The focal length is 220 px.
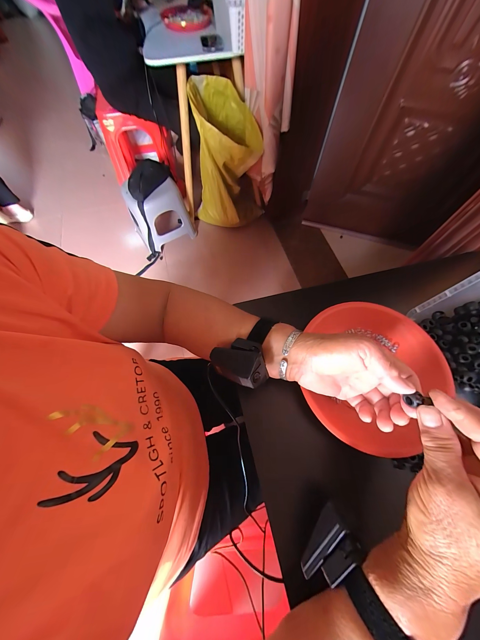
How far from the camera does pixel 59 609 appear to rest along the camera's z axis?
0.132 metres

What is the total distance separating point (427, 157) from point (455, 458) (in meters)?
1.296

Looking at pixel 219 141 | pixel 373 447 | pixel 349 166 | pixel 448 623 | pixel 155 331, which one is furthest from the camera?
pixel 349 166

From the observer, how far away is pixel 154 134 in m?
1.179

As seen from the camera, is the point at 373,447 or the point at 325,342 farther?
the point at 373,447

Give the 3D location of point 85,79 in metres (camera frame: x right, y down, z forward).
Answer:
(-1.023, -1.599, 1.479)

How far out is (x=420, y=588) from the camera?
157 mm

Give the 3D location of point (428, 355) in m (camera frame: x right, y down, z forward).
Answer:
(0.264, 0.050, 0.312)

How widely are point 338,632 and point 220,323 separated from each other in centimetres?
27.9

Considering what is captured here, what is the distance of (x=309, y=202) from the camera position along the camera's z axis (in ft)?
4.415

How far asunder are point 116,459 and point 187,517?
19.4 cm

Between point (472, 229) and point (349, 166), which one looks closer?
point (472, 229)

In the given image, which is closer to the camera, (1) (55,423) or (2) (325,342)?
(1) (55,423)

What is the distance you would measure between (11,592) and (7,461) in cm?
6.8

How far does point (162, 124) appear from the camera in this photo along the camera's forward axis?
111.9 centimetres

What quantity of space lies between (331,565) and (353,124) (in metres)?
1.412

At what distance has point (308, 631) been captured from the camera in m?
0.186

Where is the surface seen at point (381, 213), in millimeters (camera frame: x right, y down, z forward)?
(791, -594, 1242)

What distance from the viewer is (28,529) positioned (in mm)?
143

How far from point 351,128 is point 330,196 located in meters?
0.306

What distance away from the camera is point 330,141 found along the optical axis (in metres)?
1.079

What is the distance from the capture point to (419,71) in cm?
73.2

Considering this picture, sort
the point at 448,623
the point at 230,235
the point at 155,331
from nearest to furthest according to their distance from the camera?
the point at 448,623
the point at 155,331
the point at 230,235
